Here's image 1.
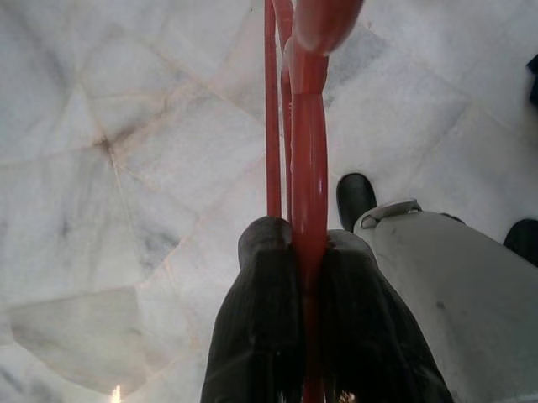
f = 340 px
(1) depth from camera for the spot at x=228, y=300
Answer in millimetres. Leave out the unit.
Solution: 70
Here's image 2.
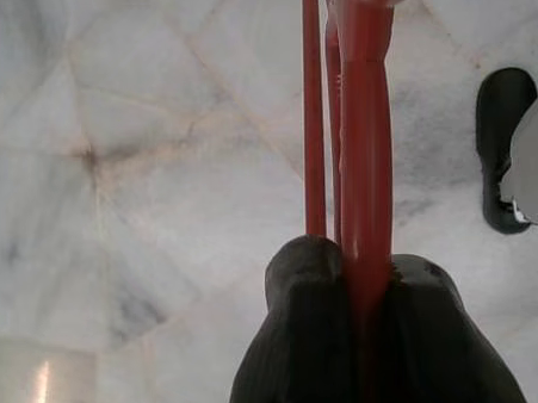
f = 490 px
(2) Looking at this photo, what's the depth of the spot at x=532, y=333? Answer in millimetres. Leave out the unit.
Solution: 617
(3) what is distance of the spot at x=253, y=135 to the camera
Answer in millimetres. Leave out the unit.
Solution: 657
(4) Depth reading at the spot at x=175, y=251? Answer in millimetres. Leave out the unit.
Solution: 726
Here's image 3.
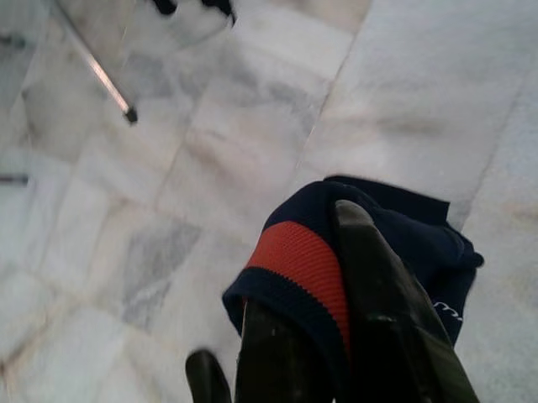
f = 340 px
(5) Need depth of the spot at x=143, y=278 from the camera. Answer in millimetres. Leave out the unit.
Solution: 760
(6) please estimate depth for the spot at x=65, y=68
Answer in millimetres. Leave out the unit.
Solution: 961
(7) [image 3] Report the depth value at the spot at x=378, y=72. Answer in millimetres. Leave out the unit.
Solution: 710
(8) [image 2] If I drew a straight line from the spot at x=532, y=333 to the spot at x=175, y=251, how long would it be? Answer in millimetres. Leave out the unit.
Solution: 511
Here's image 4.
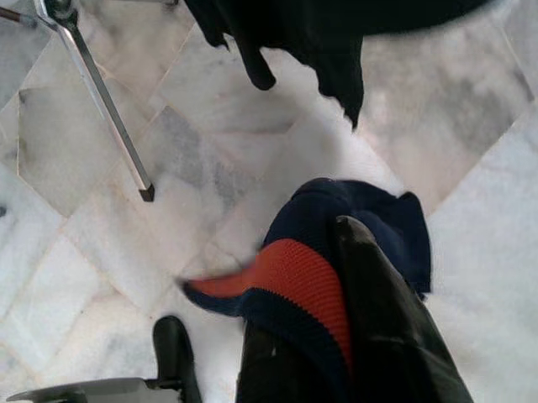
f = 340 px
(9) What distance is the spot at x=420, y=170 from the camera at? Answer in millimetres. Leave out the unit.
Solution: 662
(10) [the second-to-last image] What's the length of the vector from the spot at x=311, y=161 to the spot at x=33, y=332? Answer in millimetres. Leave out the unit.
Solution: 775
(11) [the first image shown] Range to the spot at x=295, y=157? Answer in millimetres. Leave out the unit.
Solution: 80
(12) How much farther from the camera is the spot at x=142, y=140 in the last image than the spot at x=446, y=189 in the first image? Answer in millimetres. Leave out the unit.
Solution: 96
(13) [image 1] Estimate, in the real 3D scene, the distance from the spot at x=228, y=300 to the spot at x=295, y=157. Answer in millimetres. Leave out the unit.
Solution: 35
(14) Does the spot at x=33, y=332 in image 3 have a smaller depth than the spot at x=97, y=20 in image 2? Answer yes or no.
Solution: no
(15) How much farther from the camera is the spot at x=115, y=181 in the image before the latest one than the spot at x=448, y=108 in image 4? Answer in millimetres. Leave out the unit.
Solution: 174
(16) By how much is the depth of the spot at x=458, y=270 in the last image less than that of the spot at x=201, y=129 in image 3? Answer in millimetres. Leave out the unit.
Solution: 164
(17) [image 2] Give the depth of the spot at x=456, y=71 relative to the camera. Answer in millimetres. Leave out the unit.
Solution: 575
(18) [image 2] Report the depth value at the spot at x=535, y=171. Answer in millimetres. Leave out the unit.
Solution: 324
